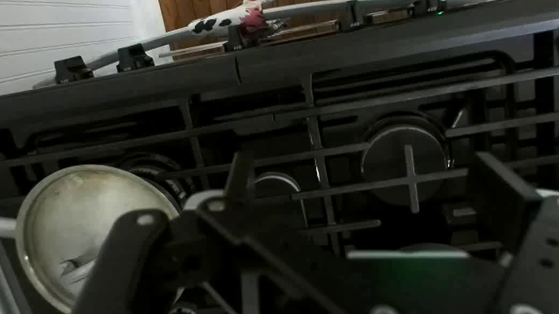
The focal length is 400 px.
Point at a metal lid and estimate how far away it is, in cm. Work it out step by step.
Position in the image: (79, 199)
Endpoints: (25, 273), (135, 175)
Span in pixels = √((135 − 25)² + (273 − 175)²) = 147 px
Real span ≈ 15.5 cm
Distance = focal length × real span / span in pixels = 400 × 15.5 / 147 = 42.2 cm
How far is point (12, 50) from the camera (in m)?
0.694
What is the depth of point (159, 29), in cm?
134.8
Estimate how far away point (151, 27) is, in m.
1.296
